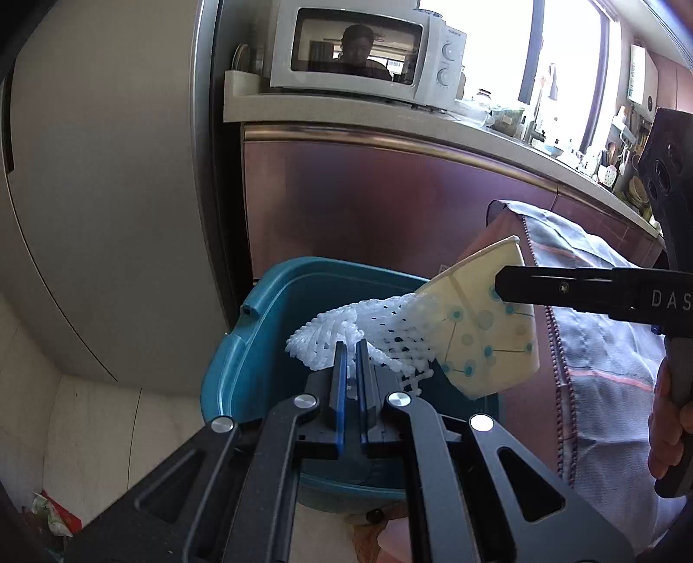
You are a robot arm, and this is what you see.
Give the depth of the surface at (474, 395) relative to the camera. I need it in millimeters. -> 127 mm.
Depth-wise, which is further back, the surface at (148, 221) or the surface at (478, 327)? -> The surface at (148, 221).
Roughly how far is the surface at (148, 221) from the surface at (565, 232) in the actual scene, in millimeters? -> 598 mm.
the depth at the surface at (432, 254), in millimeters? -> 585 mm.
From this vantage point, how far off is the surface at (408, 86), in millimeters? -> 484 mm.
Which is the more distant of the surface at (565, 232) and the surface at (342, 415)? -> The surface at (565, 232).
